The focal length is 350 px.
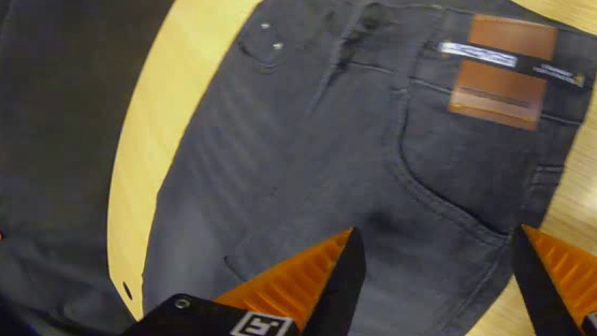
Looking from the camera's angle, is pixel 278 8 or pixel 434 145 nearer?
pixel 434 145

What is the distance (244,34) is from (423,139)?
243 mm

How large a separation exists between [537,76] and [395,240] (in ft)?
0.416

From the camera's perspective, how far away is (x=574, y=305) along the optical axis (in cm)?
6.8

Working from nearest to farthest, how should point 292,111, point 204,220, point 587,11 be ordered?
1. point 587,11
2. point 292,111
3. point 204,220

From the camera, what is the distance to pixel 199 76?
0.408 metres

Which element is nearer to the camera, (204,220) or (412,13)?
(412,13)

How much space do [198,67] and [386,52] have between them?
0.302 meters

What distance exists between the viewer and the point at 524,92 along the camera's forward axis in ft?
0.426

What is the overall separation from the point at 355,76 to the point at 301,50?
8.8 cm

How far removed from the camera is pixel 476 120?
14.7 centimetres

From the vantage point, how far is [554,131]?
12.7 centimetres

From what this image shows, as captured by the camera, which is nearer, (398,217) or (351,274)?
(351,274)

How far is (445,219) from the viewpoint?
0.168 metres

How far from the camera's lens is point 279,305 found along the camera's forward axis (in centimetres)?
10.2

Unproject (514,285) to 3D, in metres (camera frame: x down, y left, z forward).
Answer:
(0.082, -0.110, 0.156)

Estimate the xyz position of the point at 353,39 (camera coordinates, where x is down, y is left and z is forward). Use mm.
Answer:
(-88, -31, 192)

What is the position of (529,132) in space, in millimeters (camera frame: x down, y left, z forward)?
(-15, -107, 133)

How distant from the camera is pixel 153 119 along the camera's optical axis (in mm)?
512

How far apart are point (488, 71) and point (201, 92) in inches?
13.27

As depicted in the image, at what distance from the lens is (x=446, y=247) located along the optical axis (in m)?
0.171

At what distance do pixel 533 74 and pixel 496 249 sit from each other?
0.346 feet

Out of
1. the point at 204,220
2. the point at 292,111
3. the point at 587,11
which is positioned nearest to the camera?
the point at 587,11
